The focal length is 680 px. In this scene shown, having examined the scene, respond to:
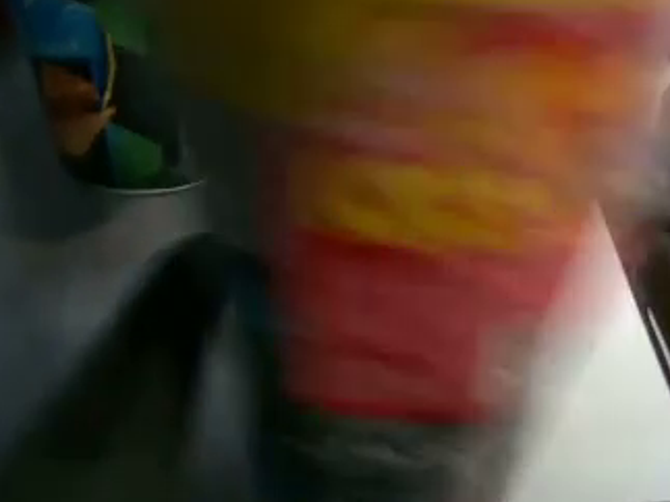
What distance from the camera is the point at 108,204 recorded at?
0.30 meters

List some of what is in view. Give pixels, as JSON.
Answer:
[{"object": "can", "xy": [432, 274]}]

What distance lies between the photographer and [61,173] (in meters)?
0.31

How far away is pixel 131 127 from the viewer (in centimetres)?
26.8

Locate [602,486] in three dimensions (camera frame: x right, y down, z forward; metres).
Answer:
(0.433, 0.382, 1.050)

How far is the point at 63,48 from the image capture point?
0.24m

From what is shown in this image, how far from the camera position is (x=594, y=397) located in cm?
115.8

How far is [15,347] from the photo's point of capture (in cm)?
24.8

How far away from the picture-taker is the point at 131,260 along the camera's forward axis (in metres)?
0.27

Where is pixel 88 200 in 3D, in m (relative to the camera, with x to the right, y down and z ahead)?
(-0.104, -0.021, 0.298)

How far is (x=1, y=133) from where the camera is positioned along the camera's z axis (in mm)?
331
